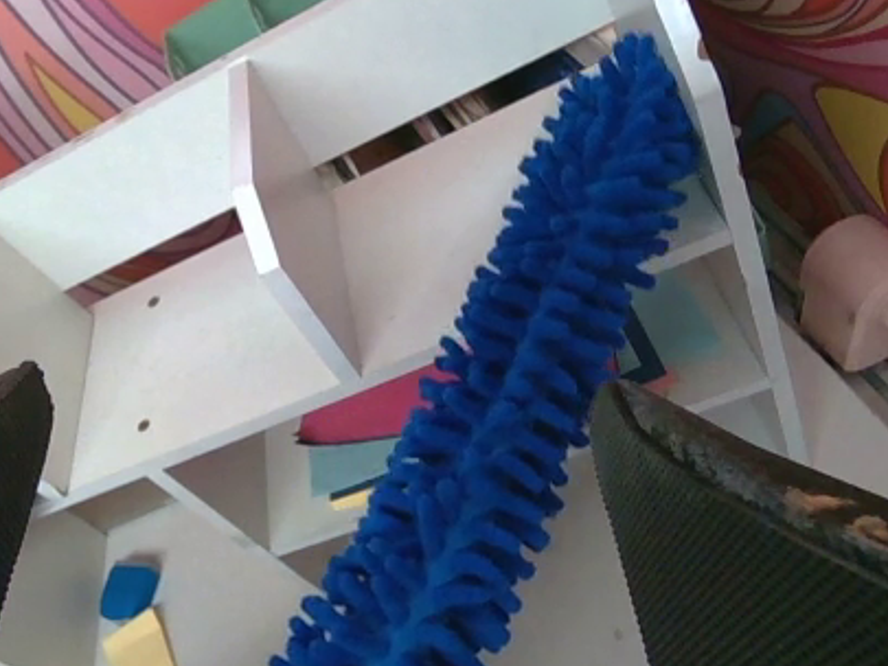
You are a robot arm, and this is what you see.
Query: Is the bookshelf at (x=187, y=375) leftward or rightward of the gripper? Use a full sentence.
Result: Horizontally, the bookshelf at (x=187, y=375) is offset from the gripper to the left.
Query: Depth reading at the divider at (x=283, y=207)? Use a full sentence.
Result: The image puts the divider at (x=283, y=207) at a depth of 41.1 cm.
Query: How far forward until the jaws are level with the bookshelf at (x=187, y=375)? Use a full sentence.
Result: Along where the gripper points, the separation between its tips and the bookshelf at (x=187, y=375) is 19.6 cm.
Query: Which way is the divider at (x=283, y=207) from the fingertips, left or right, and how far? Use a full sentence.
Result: In the left-right direction, the divider at (x=283, y=207) is displaced from the claw by 2.2 cm left.
